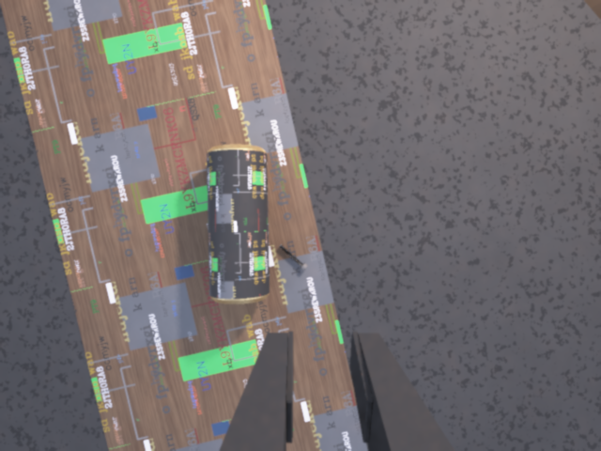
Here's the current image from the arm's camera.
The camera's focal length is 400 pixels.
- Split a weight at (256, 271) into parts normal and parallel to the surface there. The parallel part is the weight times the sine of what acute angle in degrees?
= 41
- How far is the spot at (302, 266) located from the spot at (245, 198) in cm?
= 9.0
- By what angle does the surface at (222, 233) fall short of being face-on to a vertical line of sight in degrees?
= 25
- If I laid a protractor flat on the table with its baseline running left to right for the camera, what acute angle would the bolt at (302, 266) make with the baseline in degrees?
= 42
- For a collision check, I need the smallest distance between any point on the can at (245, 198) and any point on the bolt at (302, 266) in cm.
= 1.5
